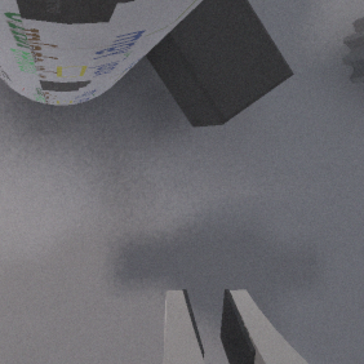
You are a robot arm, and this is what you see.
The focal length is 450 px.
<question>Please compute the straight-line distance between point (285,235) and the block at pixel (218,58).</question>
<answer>7.7cm</answer>
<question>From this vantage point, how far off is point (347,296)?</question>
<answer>18.7cm from the camera.</answer>
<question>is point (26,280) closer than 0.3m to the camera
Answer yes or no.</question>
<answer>yes</answer>
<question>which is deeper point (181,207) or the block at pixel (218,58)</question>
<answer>The more distant is point (181,207).</answer>
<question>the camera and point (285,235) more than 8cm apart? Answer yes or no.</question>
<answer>yes</answer>
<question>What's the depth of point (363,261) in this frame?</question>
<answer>Close to 18.7cm.</answer>
